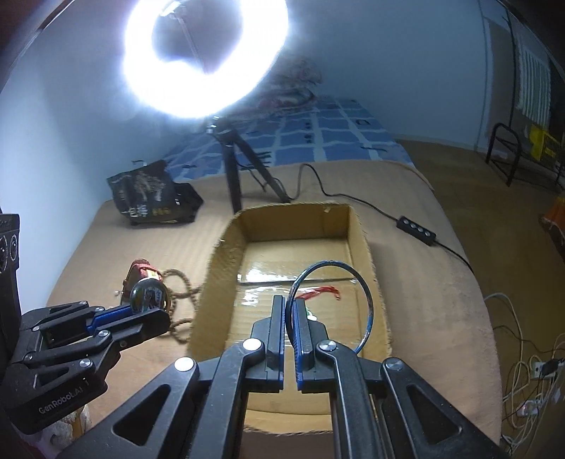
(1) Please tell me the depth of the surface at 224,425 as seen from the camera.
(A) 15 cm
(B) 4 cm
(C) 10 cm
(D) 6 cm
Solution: (B)
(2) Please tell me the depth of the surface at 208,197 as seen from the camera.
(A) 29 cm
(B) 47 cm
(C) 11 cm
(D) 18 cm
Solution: (B)
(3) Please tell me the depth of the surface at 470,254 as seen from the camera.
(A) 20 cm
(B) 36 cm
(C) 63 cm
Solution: (C)
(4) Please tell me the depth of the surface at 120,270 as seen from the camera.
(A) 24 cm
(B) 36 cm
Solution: (B)
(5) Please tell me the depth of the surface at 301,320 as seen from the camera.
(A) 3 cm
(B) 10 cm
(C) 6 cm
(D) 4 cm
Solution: (B)
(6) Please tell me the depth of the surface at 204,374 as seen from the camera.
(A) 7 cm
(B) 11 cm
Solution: (A)
